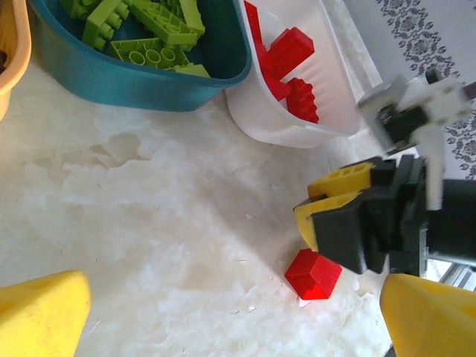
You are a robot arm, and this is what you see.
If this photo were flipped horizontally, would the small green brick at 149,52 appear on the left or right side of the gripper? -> Right.
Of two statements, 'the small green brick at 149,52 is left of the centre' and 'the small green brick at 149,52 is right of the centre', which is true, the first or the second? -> The first.
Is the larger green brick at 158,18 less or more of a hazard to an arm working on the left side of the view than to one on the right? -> More.
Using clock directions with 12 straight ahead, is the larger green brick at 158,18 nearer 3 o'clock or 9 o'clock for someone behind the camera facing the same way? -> 9 o'clock.
